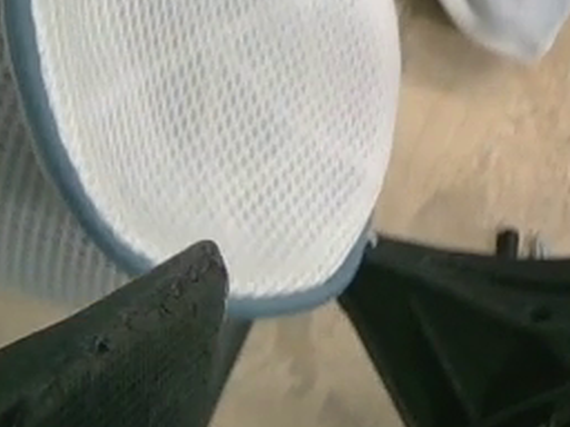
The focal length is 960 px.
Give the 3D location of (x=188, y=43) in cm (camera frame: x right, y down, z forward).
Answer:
(-2.6, -4.7, 27.2)

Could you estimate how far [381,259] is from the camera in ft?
1.07

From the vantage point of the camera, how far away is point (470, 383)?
0.32 metres

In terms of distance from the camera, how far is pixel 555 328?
296mm

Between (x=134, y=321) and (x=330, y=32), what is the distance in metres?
0.21

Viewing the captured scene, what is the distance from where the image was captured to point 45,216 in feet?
0.91

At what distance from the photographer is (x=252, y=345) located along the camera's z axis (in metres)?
0.47

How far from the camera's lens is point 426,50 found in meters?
0.56

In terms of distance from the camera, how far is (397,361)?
0.33 meters

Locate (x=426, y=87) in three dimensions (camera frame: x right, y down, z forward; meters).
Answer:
(0.084, -0.074, 0.563)

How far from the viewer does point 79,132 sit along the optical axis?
0.23 metres

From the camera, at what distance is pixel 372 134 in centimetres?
33.2

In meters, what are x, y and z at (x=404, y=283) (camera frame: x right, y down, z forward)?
(0.040, 0.023, 0.323)

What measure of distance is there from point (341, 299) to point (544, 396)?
0.249 ft
